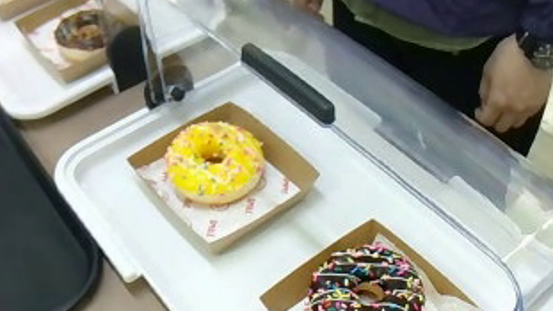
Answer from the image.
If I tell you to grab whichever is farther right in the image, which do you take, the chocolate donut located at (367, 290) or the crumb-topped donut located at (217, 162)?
the chocolate donut

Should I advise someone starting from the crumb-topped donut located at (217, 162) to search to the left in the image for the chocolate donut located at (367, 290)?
no

